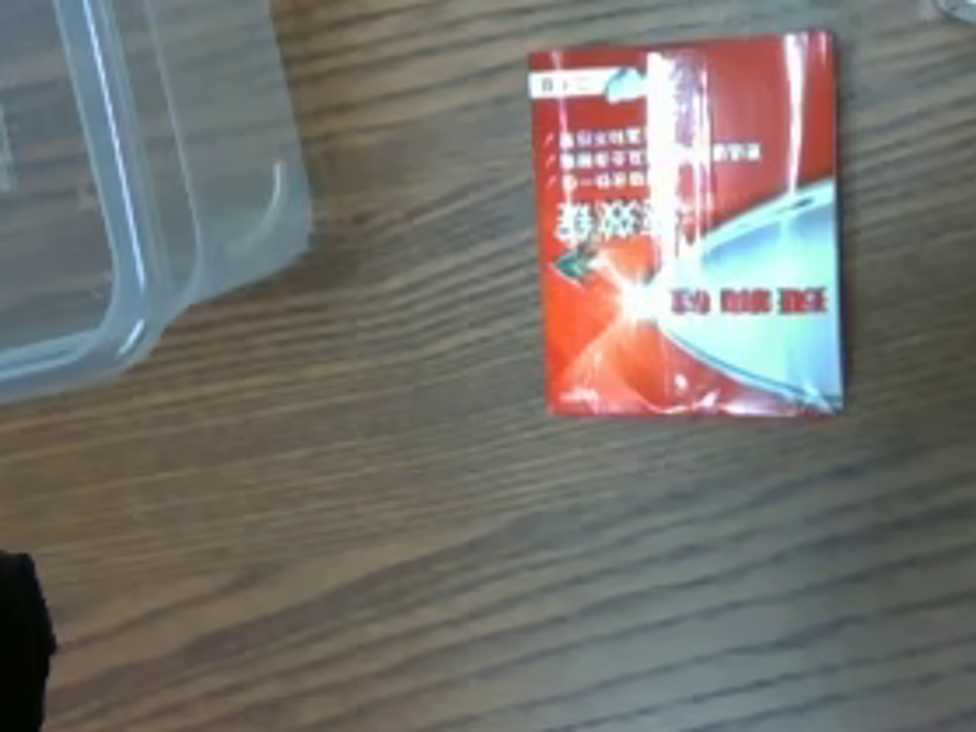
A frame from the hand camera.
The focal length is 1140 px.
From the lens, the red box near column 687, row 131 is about 25.8 centimetres away.
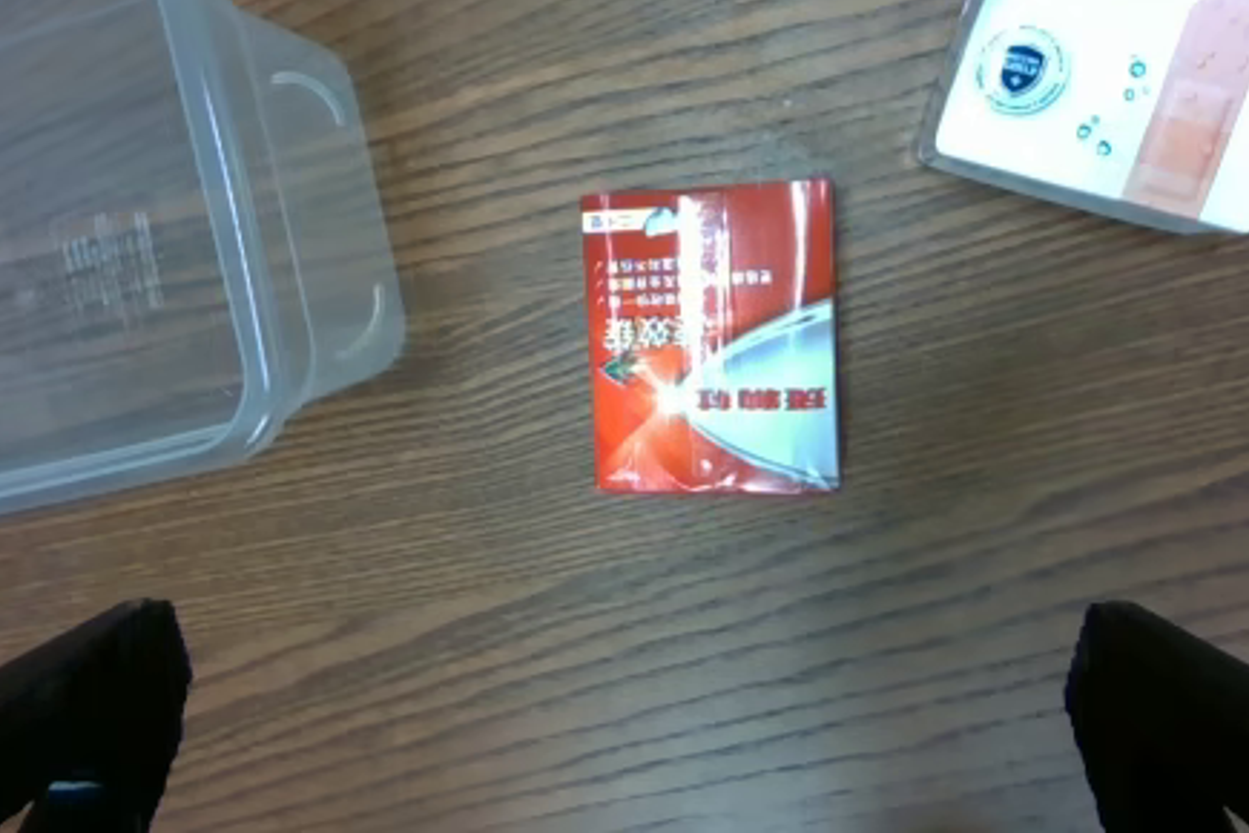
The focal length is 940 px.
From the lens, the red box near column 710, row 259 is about 25.9 centimetres away.
